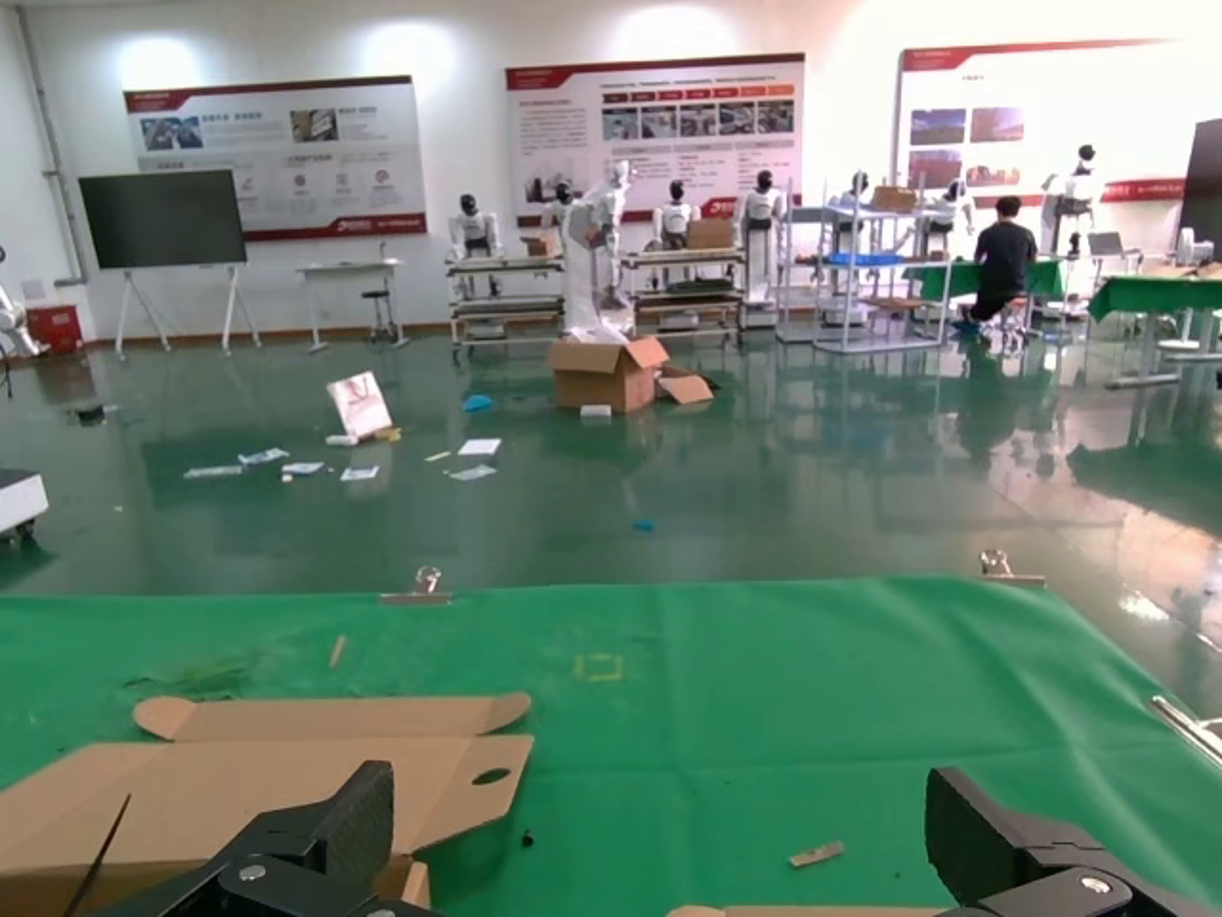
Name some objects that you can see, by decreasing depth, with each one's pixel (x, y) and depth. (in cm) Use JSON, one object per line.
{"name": "black stool", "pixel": [380, 331], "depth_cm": 746.4}
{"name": "white humanoid robot", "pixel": [474, 234], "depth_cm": 713.8}
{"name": "white humanoid robot", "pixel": [758, 216], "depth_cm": 698.2}
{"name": "white humanoid robot", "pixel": [671, 220], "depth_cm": 692.1}
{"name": "red box", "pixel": [56, 327], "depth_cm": 670.8}
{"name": "black display screen", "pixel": [170, 218], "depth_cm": 663.5}
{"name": "white humanoid robot", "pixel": [1074, 195], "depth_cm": 654.2}
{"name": "white humanoid robot", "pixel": [953, 222], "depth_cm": 640.1}
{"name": "open brown cardboard box", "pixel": [621, 377], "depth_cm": 432.9}
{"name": "open brown cardboard box", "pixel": [222, 765], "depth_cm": 51.1}

